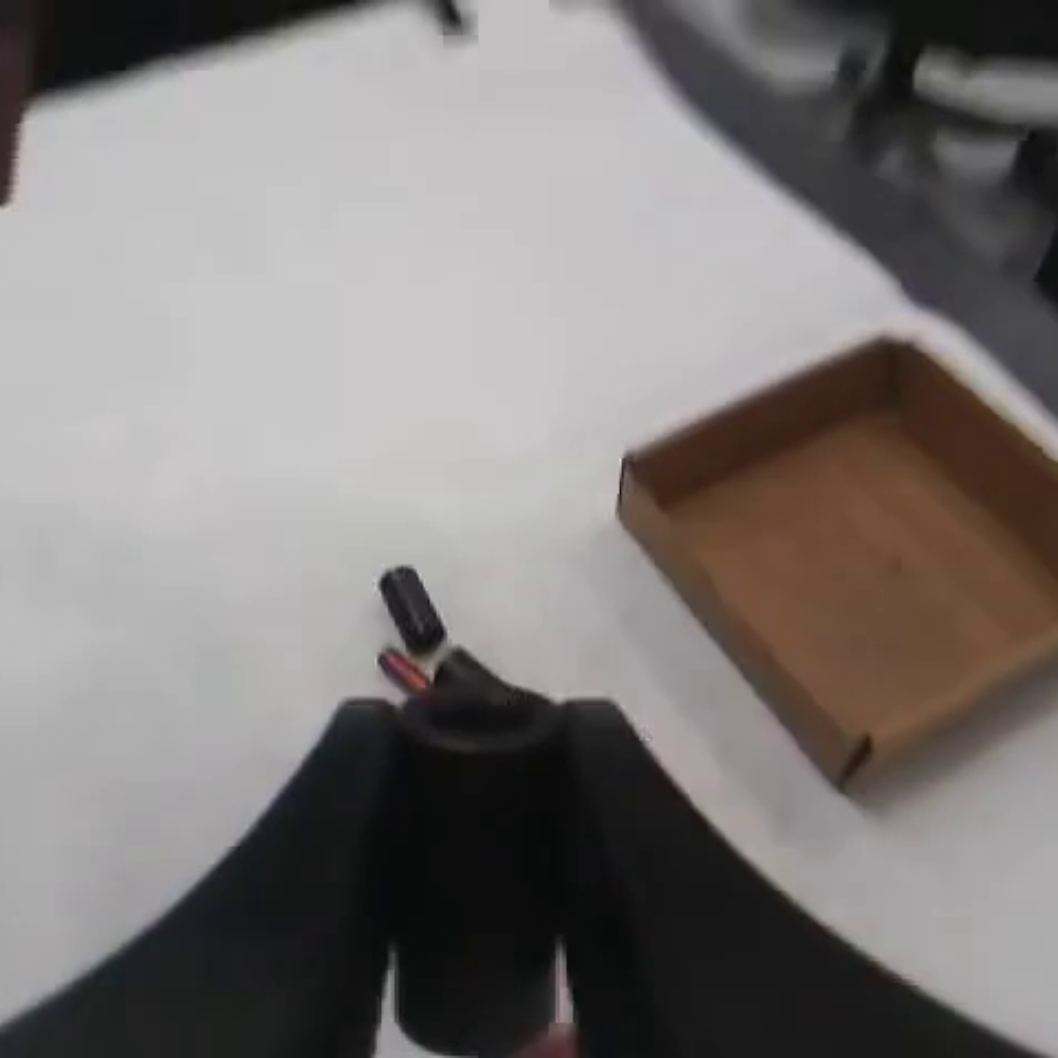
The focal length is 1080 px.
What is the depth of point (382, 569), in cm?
47.9
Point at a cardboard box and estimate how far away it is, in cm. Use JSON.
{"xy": [887, 552], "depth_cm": 48.2}
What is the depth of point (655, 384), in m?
0.55
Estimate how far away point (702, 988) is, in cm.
6.7
